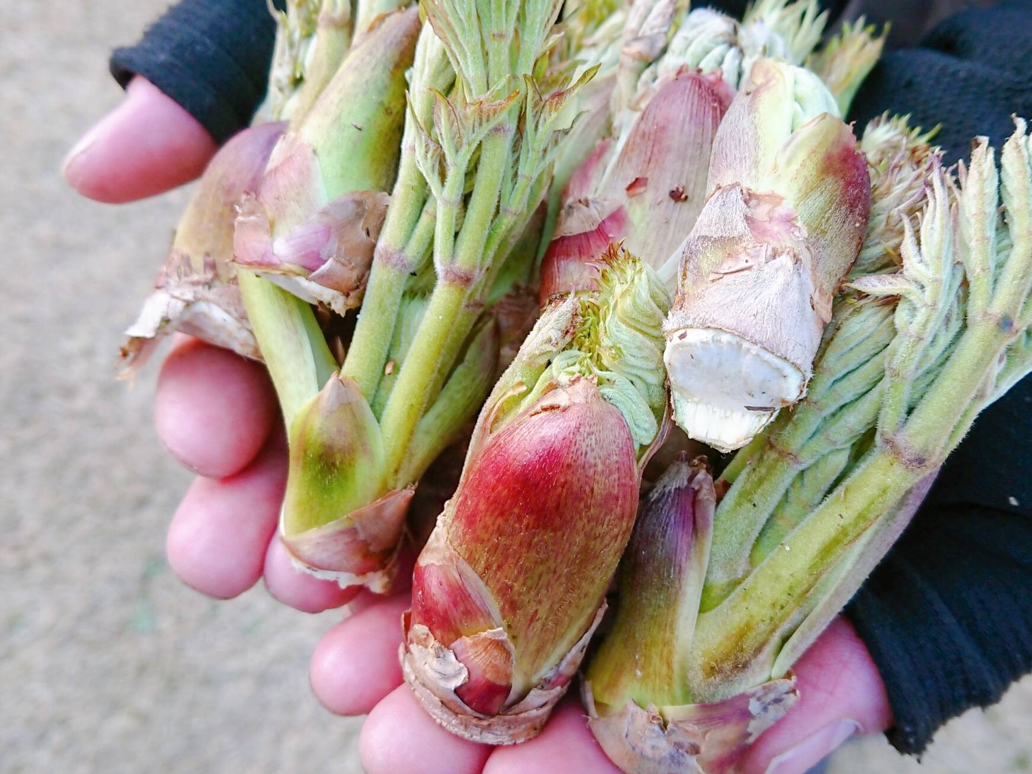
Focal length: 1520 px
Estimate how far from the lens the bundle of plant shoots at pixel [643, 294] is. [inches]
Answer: Around 8.7 inches
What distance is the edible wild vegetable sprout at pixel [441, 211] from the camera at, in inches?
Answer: Around 9.3 inches
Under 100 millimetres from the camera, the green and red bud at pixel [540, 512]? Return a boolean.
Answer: False
